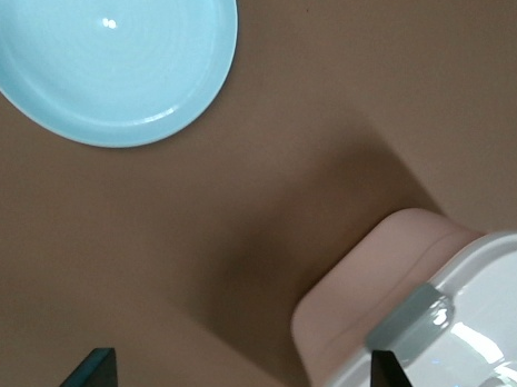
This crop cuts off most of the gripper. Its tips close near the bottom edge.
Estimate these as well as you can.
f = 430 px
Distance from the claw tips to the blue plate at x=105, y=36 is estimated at 0.271 m.
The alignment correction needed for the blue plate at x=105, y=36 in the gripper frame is 0.113 m to the left and 0.178 m up.
